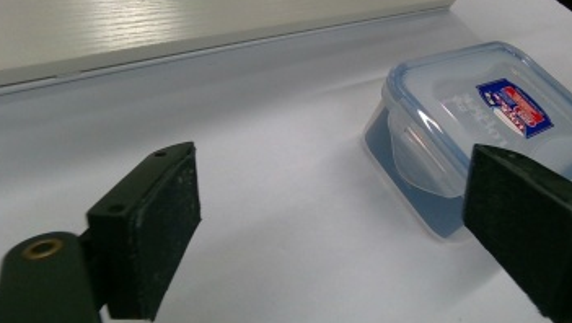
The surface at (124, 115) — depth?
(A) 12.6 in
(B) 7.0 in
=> B
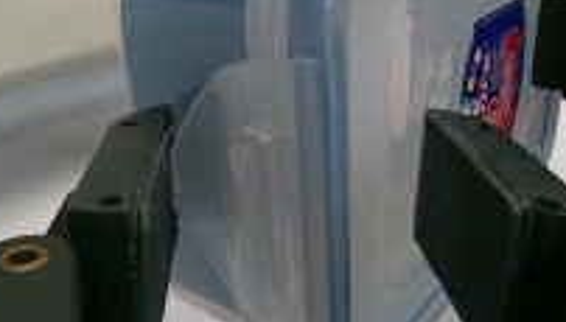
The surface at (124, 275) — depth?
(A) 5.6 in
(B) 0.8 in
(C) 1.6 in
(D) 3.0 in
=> D
